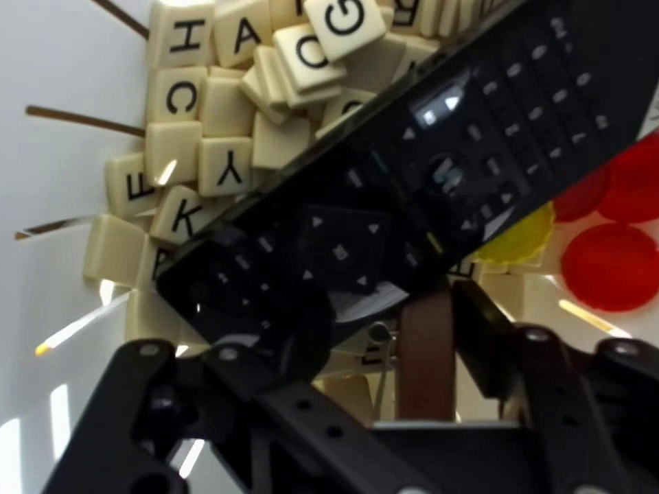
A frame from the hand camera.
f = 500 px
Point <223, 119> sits 0.158 meters from the camera.
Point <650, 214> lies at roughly 0.178 meters from the camera.
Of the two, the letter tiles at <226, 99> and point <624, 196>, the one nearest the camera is the letter tiles at <226, 99>.
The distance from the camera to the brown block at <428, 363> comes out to 0.150 meters.
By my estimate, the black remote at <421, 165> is 0.143 meters from the camera.
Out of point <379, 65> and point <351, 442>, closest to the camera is point <351, 442>.
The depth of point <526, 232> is 0.177 meters.
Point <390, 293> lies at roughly 0.153 meters from the camera.
